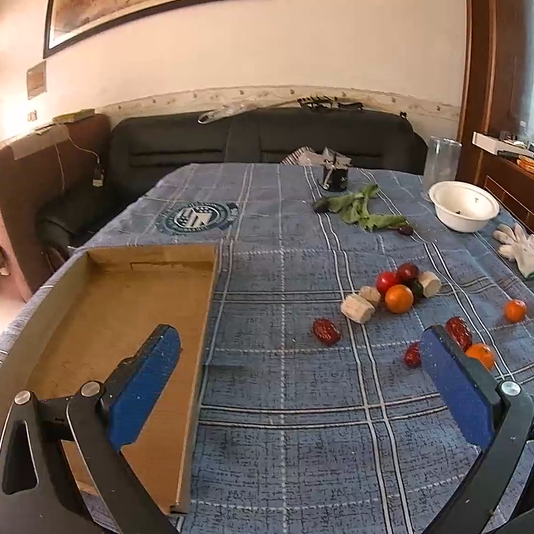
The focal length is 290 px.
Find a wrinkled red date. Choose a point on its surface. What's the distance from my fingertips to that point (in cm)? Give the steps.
Where the fingertips would meet: at (300, 317), depth ≈ 13.1 cm
Wrinkled red date: at (324, 329), depth ≈ 27.2 cm
Forward = object depth - fingertip depth = 27.2 - 13.1 = 14.1 cm
Right of the fingertips ≈ 2.3 cm
Down from the fingertips ≈ 5.0 cm
Straight-line distance = √(forward² + right² + down²) = √(14.1² + 2.3² + 5.0²) = 15.1 cm
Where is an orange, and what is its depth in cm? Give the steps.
Position in the image: (398, 298)
Edge pixels: (388, 309), (409, 288)
Size in pixels = √((409 - 388)² + (309 - 288)²) = 30 px
True size ≈ 3.3 cm
Distance = focal length × true size / size in pixels = 290 × 3.3 / 30 = 31.9 cm
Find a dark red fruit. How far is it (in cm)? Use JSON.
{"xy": [458, 329], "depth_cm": 26.0}
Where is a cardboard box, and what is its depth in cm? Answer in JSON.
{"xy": [105, 306], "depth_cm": 28.2}
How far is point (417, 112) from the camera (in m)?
1.468
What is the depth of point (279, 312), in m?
0.311
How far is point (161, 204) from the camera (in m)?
0.532
